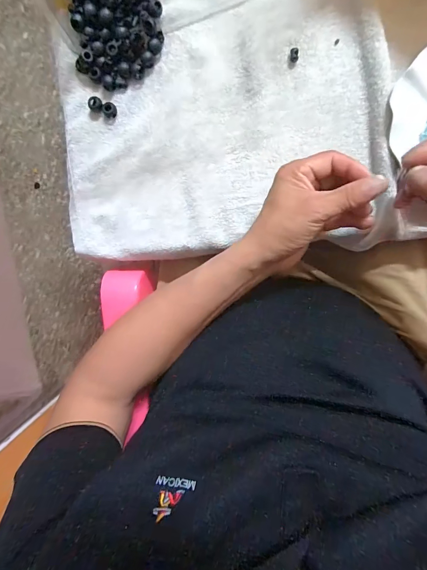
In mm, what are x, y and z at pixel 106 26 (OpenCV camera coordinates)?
(-111, -269, 332)

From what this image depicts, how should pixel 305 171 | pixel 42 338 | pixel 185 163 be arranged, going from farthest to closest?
pixel 42 338, pixel 185 163, pixel 305 171

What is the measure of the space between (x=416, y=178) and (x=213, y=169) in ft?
0.656

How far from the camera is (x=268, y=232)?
29.1cm

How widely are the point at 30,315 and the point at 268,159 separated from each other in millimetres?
840

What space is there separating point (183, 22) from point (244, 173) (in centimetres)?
17.0

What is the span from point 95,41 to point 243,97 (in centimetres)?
16.7

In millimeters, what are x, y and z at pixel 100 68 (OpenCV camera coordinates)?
(-123, -236, 348)

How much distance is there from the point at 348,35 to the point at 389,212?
7.55 inches

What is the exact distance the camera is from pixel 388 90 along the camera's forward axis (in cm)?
32.8

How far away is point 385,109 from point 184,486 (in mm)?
392

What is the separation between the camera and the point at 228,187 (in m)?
0.366

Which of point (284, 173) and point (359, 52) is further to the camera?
point (359, 52)

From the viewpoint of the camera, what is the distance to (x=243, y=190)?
0.366 metres

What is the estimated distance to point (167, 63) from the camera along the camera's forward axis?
1.152ft

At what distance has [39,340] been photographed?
910 millimetres

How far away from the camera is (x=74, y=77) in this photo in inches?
14.14

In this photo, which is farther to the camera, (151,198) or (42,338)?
(42,338)

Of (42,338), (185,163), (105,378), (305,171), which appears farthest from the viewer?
(42,338)

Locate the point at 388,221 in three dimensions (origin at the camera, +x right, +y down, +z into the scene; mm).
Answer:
(192, -69, 350)

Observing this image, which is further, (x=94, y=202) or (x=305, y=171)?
(x=94, y=202)

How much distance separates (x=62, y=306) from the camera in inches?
36.23

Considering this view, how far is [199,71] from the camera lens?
0.350m
